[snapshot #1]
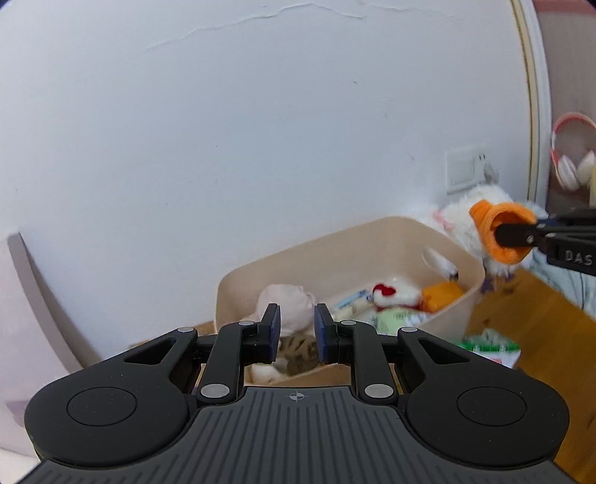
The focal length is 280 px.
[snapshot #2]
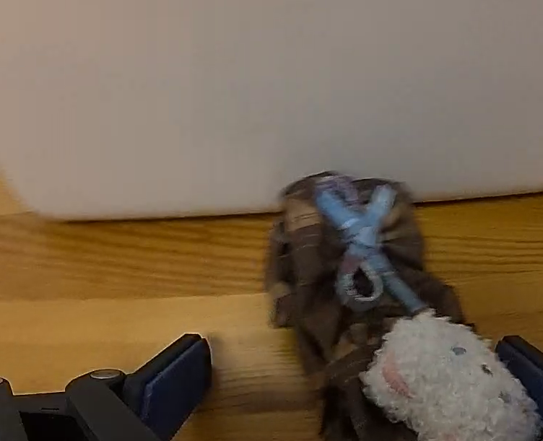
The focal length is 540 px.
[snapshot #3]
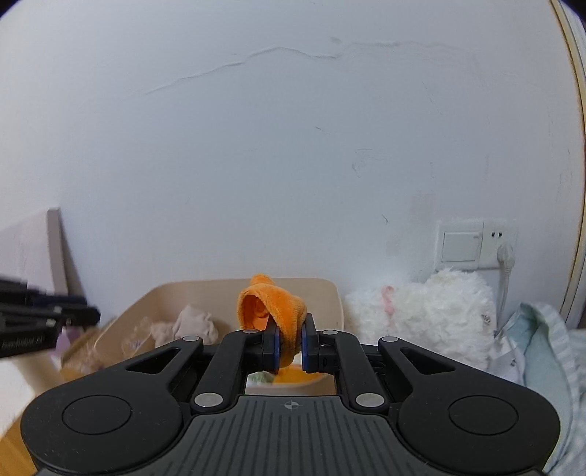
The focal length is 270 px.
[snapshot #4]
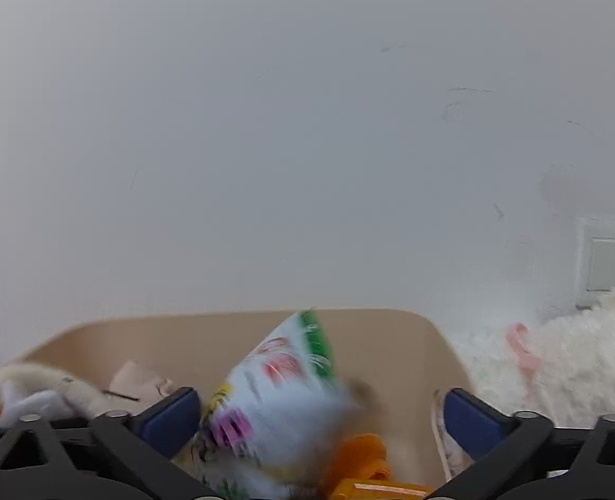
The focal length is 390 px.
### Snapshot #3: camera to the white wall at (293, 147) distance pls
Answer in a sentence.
It's about 372mm away.

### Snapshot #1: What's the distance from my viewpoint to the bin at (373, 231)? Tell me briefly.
Maybe 405mm.

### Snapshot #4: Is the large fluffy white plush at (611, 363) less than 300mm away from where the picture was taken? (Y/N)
Y.

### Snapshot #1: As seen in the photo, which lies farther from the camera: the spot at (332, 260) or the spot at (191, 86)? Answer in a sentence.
I think the spot at (332, 260).

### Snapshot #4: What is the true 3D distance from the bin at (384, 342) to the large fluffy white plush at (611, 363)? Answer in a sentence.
I get 134mm.

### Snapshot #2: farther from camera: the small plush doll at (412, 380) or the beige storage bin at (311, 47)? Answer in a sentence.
The beige storage bin is deeper.

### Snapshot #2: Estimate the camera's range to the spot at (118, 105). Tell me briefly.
Estimated at 155mm.

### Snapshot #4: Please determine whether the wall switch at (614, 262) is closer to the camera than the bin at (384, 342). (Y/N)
N.

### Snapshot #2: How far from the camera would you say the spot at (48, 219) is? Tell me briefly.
Roughly 222mm.

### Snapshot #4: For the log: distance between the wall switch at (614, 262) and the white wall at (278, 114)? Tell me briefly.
Estimated: 304mm.

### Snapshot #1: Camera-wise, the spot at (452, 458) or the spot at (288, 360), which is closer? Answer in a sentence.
The nearer one is the spot at (452, 458).

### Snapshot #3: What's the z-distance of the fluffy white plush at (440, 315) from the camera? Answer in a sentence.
It's about 264mm away.

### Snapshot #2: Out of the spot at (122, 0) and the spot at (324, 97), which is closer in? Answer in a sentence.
The spot at (122, 0) is the nearer one.

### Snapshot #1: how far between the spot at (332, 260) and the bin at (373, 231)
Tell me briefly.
approx 74mm

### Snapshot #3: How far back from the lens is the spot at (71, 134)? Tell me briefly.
Approximately 409mm.

